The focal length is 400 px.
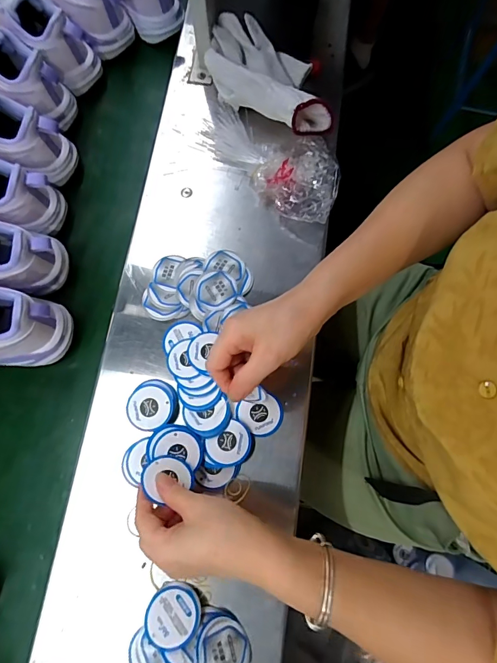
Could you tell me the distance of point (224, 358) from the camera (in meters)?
0.348

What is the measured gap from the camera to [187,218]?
0.490 metres

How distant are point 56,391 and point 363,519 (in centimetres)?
43.7

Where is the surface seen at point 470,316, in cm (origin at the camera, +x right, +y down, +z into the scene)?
(16.6, -1.1, 29.7)

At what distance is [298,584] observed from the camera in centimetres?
29.7

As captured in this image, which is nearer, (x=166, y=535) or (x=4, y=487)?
(x=166, y=535)

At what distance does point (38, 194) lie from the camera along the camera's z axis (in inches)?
18.52

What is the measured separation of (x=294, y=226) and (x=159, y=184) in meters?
0.182

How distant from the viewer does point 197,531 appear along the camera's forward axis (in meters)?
0.309

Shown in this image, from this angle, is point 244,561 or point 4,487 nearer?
point 244,561

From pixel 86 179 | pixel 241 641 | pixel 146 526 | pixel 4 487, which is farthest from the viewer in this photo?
pixel 86 179

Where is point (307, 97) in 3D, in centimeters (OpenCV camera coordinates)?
(7.0, -27.7, 46.9)

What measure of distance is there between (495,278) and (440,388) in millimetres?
97

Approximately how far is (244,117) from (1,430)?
494mm

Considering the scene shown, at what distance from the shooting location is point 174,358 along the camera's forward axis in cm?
44.0

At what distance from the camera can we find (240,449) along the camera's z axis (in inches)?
16.21

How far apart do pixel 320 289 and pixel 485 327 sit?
125 mm

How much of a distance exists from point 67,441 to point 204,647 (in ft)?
0.826

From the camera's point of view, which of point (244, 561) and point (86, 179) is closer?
point (244, 561)

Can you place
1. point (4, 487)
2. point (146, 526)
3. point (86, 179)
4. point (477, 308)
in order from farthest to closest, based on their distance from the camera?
point (86, 179), point (4, 487), point (146, 526), point (477, 308)

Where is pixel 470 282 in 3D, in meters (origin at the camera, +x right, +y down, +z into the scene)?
(0.165, -0.036, 0.295)

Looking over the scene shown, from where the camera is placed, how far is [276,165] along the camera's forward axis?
486 millimetres

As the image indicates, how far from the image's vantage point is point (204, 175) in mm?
512
